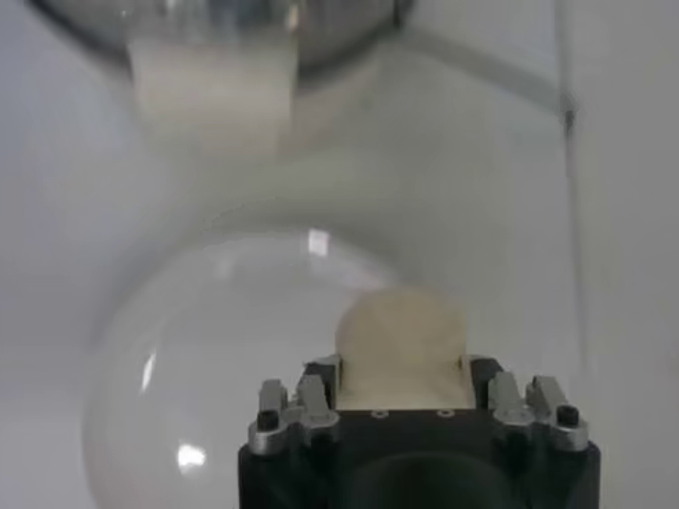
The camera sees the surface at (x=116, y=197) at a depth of 0.44 metres.
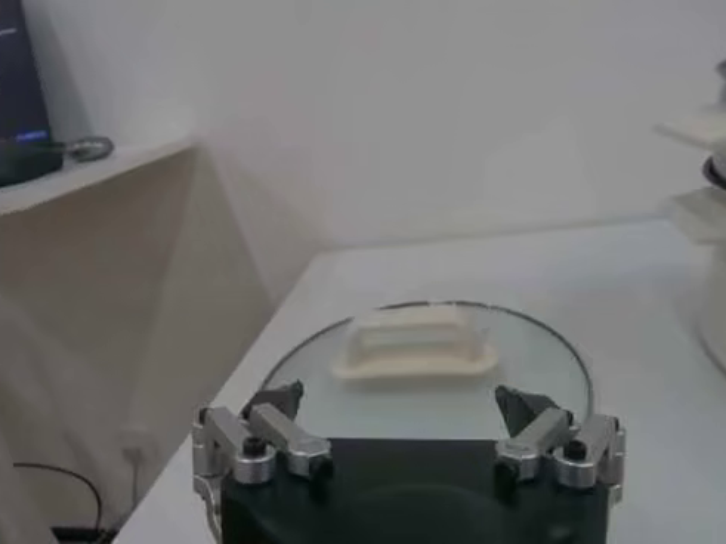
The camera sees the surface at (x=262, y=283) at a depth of 0.80 metres.
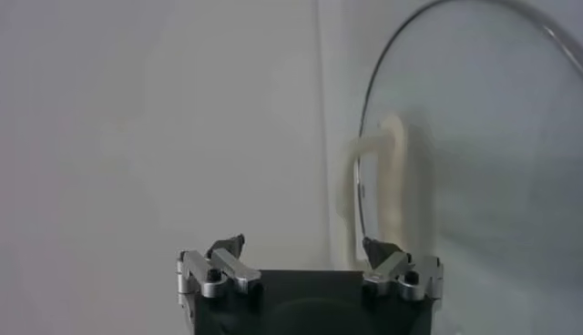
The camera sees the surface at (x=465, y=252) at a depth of 0.19 metres.
